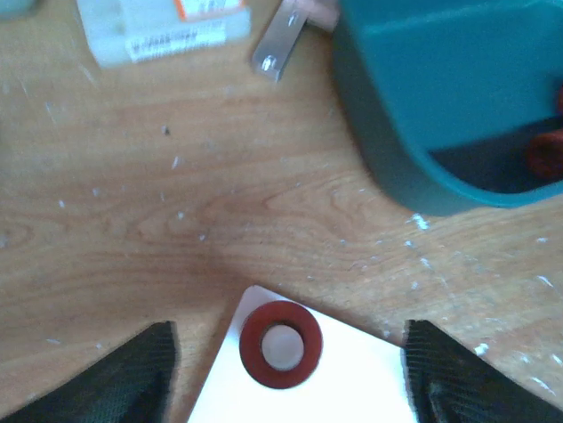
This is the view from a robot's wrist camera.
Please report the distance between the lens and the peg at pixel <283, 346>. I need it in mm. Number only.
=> 113
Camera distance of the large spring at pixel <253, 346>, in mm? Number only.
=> 115
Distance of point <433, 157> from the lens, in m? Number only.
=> 0.220
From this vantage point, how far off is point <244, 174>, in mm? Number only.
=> 206
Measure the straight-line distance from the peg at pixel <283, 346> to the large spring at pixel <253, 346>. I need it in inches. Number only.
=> 0.4
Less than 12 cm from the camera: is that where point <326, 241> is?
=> no
